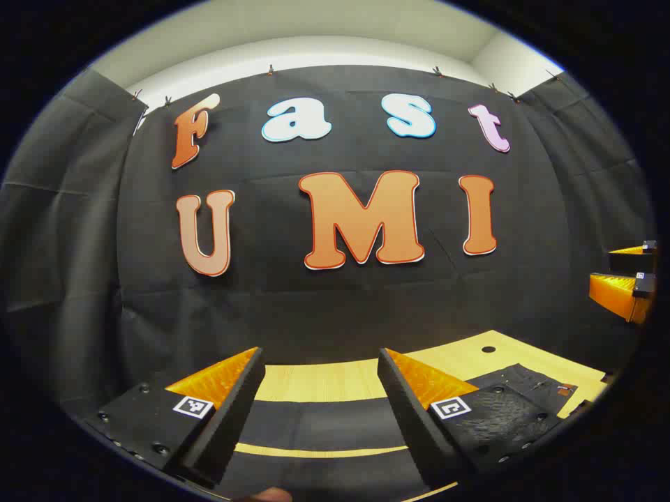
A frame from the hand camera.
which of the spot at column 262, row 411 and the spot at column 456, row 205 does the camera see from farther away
The spot at column 456, row 205
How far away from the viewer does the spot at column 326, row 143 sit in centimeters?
68 centimetres
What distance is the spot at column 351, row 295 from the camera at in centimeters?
68 centimetres
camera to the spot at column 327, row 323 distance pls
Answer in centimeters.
68 centimetres
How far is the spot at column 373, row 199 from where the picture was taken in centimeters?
66 centimetres
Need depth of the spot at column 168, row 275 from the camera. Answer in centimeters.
64 centimetres
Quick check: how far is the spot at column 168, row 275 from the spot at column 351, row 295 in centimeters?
65 centimetres
